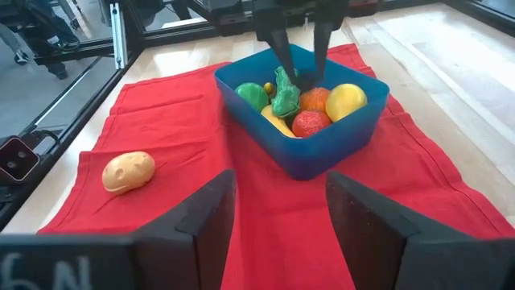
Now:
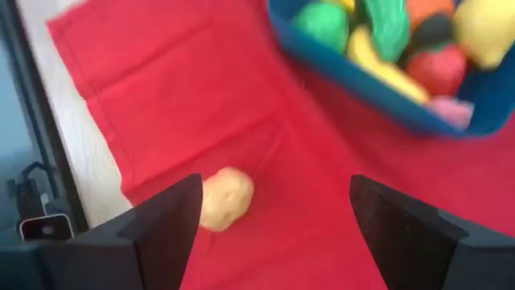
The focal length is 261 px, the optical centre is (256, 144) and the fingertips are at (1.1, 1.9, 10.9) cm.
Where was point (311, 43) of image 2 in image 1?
[239, 101]
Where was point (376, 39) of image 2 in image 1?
[274, 103]
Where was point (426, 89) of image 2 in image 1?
[294, 135]
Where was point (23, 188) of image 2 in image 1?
[35, 134]
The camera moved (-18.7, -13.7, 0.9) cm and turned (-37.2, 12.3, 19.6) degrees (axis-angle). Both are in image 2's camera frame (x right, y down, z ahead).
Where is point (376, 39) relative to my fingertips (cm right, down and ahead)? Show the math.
Same point in image 1: (274, 103)
Lens distortion: small
With the camera's turn undone = (274, 103) rotated by (37.2, -12.3, -19.6) degrees = (151, -121)
Shift in x = 151 - 376 = -225 px
Pixels from centre = 151 - 256 = -105 px
Depth = (focal length · move right - pixels from centre · move ahead) / shift = (261 · (-18.7) - (-105) · 0.9) / (-225) = (-4880.7 - (-94.5)) / (-225) = -4786.2 / (-225) = 21.3 cm
Right of the camera ≈ 10.0 cm
Down from the camera ≈ -8.6 cm
Offset = (right, down, depth) - fingertips = (10.0, -8.6, 21.3) - (1.1, 1.9, 10.9) = (8.9, -10.5, 10.4) cm
Would the fingertips close on that exact spot? no
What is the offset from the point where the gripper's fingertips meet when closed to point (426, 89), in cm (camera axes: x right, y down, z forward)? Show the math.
Same point in image 1: (294, 135)
Lens distortion: small
With the camera's turn undone = (294, 135) rotated by (37.2, -12.3, -19.6) degrees = (197, -71)
Shift in x = 197 - 426 = -229 px
Pixels from centre = 197 - 256 = -59 px
Depth = (focal length · move right - pixels from centre · move ahead) / shift = (261 · (-18.7) - (-59) · 0.9) / (-229) = (-4880.7 - (-53.1)) / (-229) = -4827.6 / (-229) = 21.1 cm
Right of the camera ≈ 14.0 cm
Down from the camera ≈ -4.5 cm
Offset = (right, down, depth) - fingertips = (14.0, -4.5, 21.1) - (1.1, 1.9, 10.9) = (12.9, -6.4, 10.2) cm
Would the fingertips close on that exact spot? no
